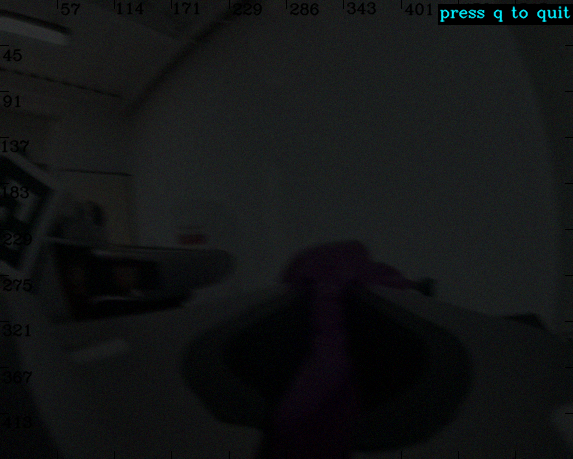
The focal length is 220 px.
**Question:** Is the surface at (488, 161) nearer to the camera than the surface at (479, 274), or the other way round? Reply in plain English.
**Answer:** In the depth comparison of the surface at (479, 274) and the surface at (488, 161), the closer one is the surface at (488, 161).

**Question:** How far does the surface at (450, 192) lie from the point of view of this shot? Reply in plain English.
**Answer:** The estimated depth of the surface at (450, 192) from the camera is 61.4 cm.

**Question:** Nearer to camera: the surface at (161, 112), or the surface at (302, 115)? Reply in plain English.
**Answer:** Out of the surface at (161, 112) and the surface at (302, 115), closest to the camera is the surface at (302, 115).

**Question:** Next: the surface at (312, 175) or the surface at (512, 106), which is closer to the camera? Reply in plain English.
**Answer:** Out of the surface at (312, 175) and the surface at (512, 106), closest to the camera is the surface at (512, 106).

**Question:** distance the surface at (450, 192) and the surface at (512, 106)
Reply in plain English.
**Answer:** In the real scene, the surface at (450, 192) and the surface at (512, 106) are separated by 39.9 cm, point to point.

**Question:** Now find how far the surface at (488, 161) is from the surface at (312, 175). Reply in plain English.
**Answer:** Straight-line distance, the surface at (312, 175) to the surface at (488, 161): 72.7 cm.

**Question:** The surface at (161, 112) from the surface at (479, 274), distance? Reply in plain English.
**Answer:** Taking depth into account, the surface at (161, 112) and the surface at (479, 274) are 291.2 cm apart.

